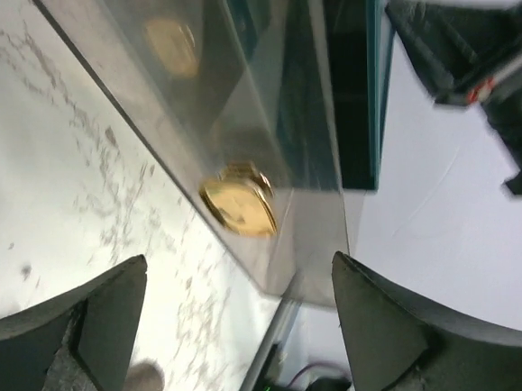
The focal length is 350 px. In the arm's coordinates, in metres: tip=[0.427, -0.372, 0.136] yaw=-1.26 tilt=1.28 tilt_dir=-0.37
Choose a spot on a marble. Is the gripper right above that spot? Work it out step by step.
Marble: at (59, 195)
Going straight down, the gripper lands at: (52, 248)
Offset right in the picture ≈ 0.004 m
Offset up in the picture ≈ 0.029 m
Picture right, in the arm's axes = (cos(yaw), sin(yaw)) = (cos(-1.26), sin(-1.26)) = (0.306, -0.952)
Picture up, in the arm's axes = (-sin(yaw), cos(yaw)) = (0.952, 0.306)
Move = offset right × picture right + offset up × picture up = 0.004 × (0.306, -0.952) + 0.029 × (0.952, 0.306) = (0.029, 0.005) m
Target = tip + move = (0.427, -0.372) + (0.029, 0.005) = (0.456, -0.367) m
Distance to move = √(0.029² + 0.005²) = 0.029 m
Lined up (within 0.02 m)? 0.029 ≥ 0.02, so no
